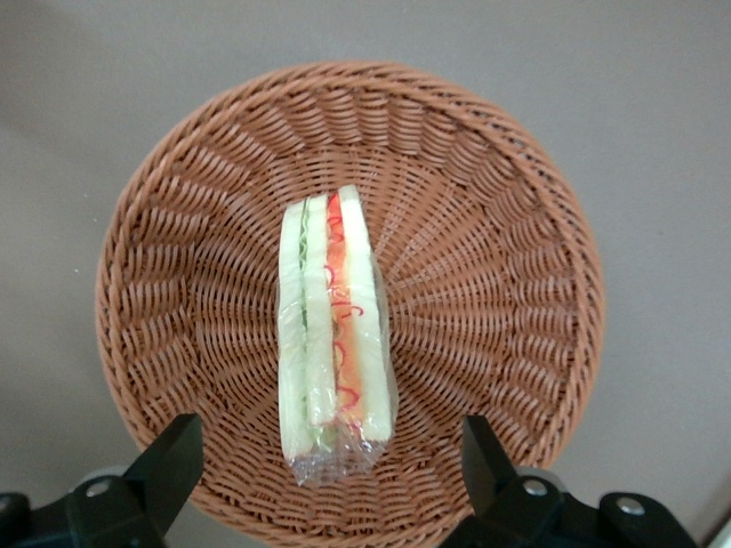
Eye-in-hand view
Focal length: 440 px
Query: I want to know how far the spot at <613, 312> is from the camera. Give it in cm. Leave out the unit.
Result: 30.6
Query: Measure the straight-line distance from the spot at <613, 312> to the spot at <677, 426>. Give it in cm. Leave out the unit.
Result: 9.9
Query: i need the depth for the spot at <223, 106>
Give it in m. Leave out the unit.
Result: 0.238
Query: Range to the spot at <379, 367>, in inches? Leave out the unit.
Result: 7.8
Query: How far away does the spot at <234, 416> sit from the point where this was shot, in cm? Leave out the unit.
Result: 30.5
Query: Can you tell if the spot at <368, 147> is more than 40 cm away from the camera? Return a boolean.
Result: False
